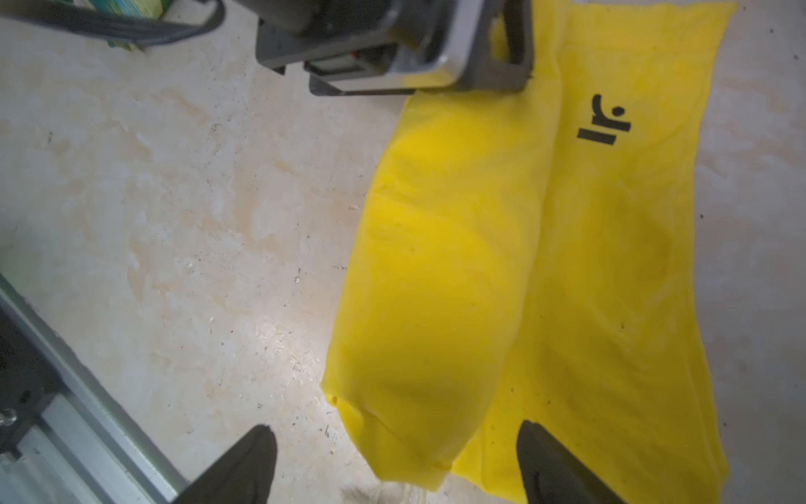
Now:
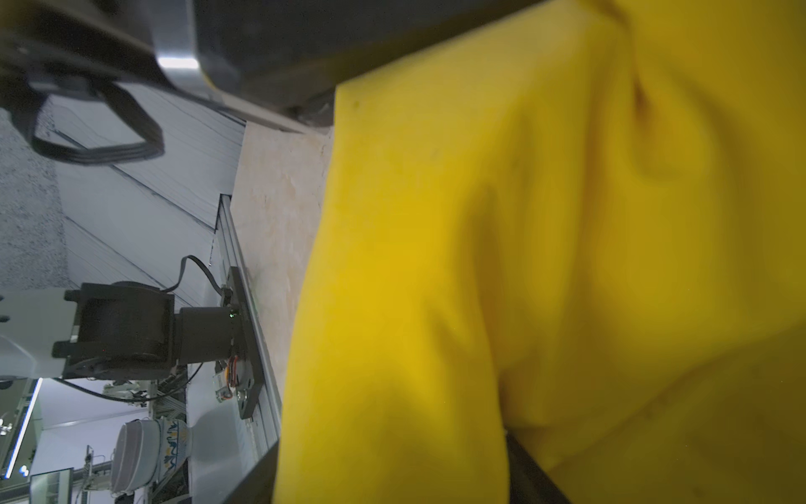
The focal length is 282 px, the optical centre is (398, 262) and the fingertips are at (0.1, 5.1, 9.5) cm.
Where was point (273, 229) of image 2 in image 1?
[82, 185]
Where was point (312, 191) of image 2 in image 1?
[193, 164]
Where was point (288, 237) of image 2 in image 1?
[132, 204]
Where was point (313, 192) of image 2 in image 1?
[194, 165]
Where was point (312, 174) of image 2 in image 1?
[194, 145]
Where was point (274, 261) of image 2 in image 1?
[88, 230]
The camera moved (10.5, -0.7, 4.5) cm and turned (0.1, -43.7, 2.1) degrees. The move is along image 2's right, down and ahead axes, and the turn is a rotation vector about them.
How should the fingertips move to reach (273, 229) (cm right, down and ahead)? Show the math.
Match in image 1: (82, 185)
Lens distortion: small
With the camera's turn undone = (82, 185) rotated by (-0.1, 43.7, -2.1) degrees = (374, 216)
Disparity in x = 374 - 273 = 101 px
Pixels from centre = 374 - 398 = -24 px
Depth = (focal length * move right - pixels from centre * move ahead) / disparity = (282 * 10.5 - (-24) * 4.5) / 101 = (2961 - (-108)) / 101 = 3069 / 101 = 30.4 cm
Right of the camera ~ -13.4 cm
Down from the camera ~ -3.4 cm
Offset = (right, down, depth) - fingertips = (-13.4, -3.4, 30.4) - (0.1, 5.1, 9.5) = (-13.5, -8.5, 20.9) cm
Would closing now pinch that exact spot? no
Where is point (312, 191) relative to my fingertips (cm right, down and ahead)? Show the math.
Match in image 1: (193, 164)
Lens distortion: small
With the camera's turn undone = (193, 164) rotated by (-0.1, 43.7, -2.1) degrees = (433, 185)
Disparity in x = 433 - 312 = 121 px
Pixels from centre = 433 - 398 = 35 px
Depth = (focal length * move right - pixels from centre * move ahead) / disparity = (282 * 10.5 - 35 * 4.5) / 121 = (2961 - 157.5) / 121 = 2803.5 / 121 = 23.2 cm
Right of the camera ~ -7.0 cm
Down from the camera ~ -5.4 cm
Offset = (right, down, depth) - fingertips = (-7.0, -5.4, 23.2) - (0.1, 5.1, 9.5) = (-7.1, -10.5, 13.7) cm
Would closing now pinch that exact spot? no
